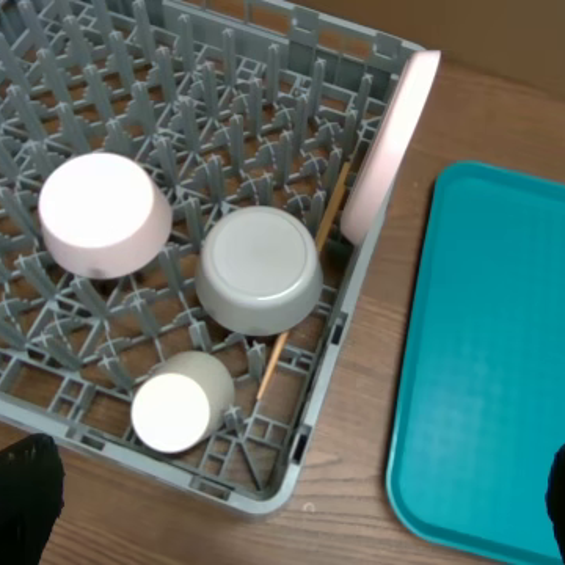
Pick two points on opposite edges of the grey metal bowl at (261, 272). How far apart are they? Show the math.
Actual size ~ 10.5 cm
Opposite edges: (196, 271), (320, 271)
Size in the image = 320 - 196 = 124 px
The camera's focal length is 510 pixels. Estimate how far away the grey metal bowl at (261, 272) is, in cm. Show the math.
Distance from the camera = focal length * actual size / size in the image = 510 * 10.5 / 124 = 43.2 cm
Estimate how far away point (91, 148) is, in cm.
56.5
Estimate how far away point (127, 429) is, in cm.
44.8
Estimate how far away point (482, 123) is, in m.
0.645
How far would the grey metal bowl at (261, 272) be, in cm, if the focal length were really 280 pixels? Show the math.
Distance from the camera = focal length * actual size / size in the image = 280 * 10.5 / 124 = 23.7 cm
